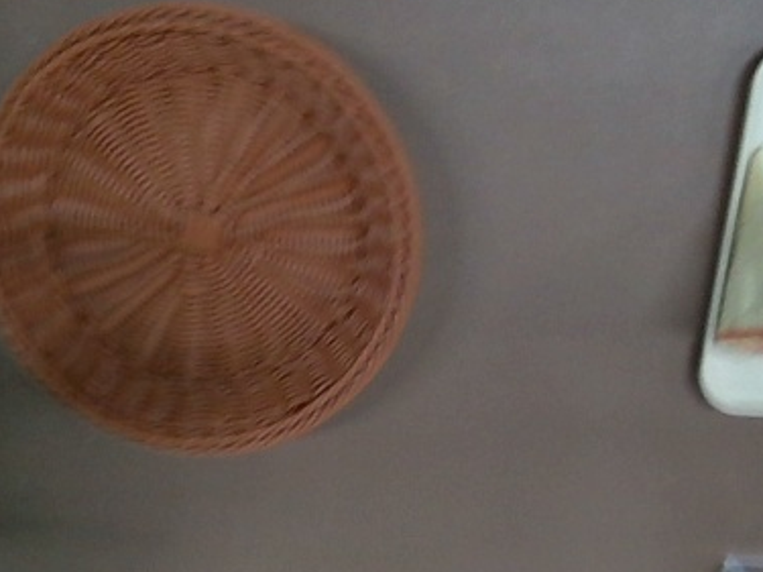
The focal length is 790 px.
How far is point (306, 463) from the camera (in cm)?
60.9
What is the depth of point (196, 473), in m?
0.61
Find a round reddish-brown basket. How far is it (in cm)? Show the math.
Position in the image: (198, 222)
Edge pixels: (195, 5), (195, 450)
Size in pixels = 450 - 5 = 445 px
Physical size ≈ 29.0 cm
Distance from the camera = focal length * physical size / size in pixels = 790 * 29.0 / 445 = 51.5 cm
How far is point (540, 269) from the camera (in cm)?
56.8
